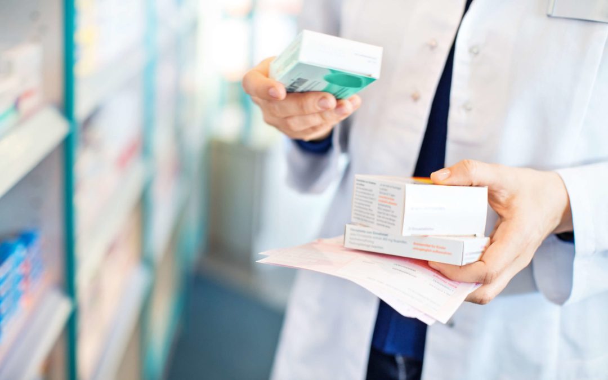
**Question:** How long would the cardboard medicine box at (417, 245) be if I held it up to a ruler?
[1] 0.160 m
[2] 0.111 m
[3] 0.054 m
[4] 0.077 m
**Answer:** 2

**Question:** I want to know how far the prescription paper is from the camera.
[1] 1.265 m
[2] 0.161 m
[3] 0.637 m
[4] 0.321 m
**Answer:** 3

**Question:** Work out how far the cardboard medicine box at (417, 245) is from the camera's viewpoint.
[1] 0.935 m
[2] 0.451 m
[3] 0.649 m
**Answer:** 3

